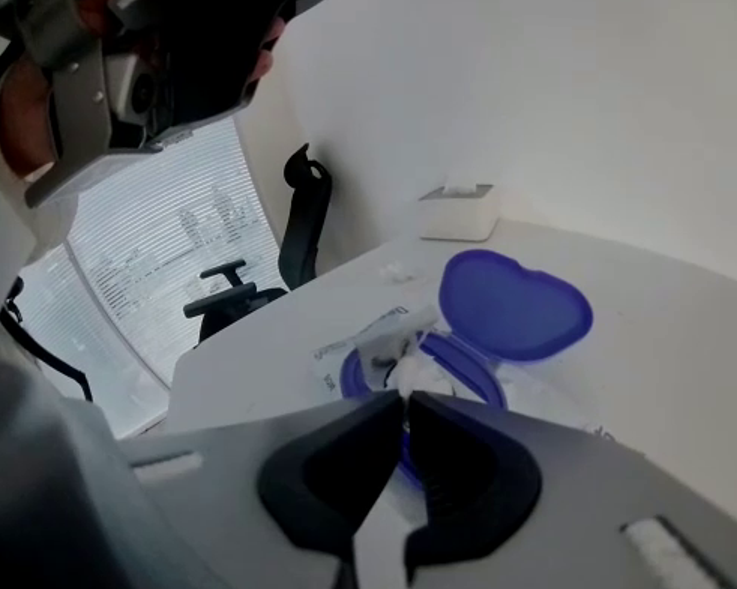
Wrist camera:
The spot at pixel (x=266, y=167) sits 105 cm from the camera.
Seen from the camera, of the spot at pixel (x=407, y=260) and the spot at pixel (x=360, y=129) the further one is the spot at pixel (x=360, y=129).
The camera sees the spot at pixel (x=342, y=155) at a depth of 73 cm.
